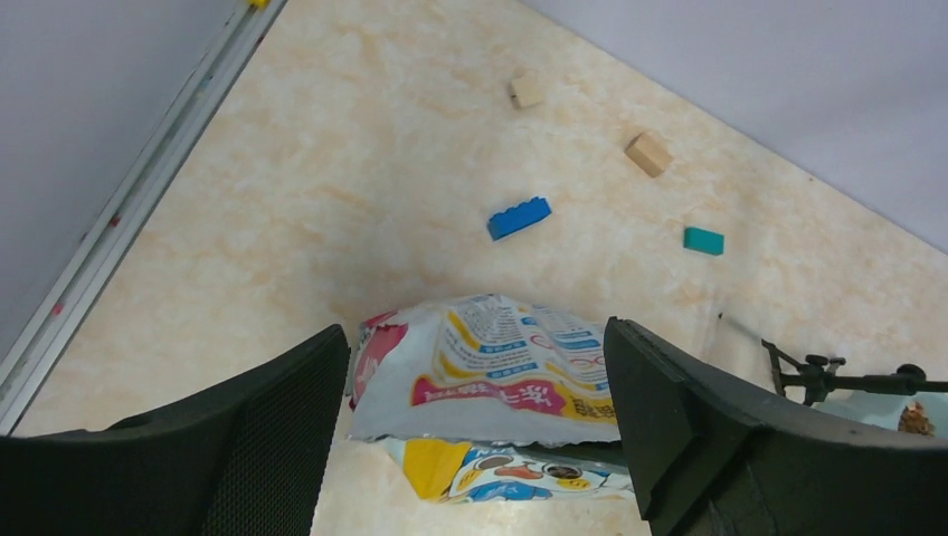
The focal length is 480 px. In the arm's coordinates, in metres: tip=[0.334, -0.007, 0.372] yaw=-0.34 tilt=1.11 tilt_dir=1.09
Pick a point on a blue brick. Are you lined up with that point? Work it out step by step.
Blue brick: pixel (511, 220)
Going straight down, the gripper lands at: (416, 351)
Offset right in the picture: about 0.125 m
Offset up in the picture: about 0.148 m
Picture right, in the arm's axes = (cos(yaw), sin(yaw)) = (cos(-0.34), sin(-0.34)) = (0.943, -0.333)
Picture up, in the arm's axes = (-sin(yaw), cos(yaw)) = (0.333, 0.943)
Move = offset right * picture right + offset up * picture up = 0.125 * (0.943, -0.333) + 0.148 * (0.333, 0.943) = (0.167, 0.098) m
New position = tip + move = (0.334, -0.007) + (0.167, 0.098) = (0.501, 0.091) m
Distance to move = sqrt(0.167^2 + 0.098^2) = 0.194 m
Lined up (within 0.02 m)? 0.194 >= 0.02, so no
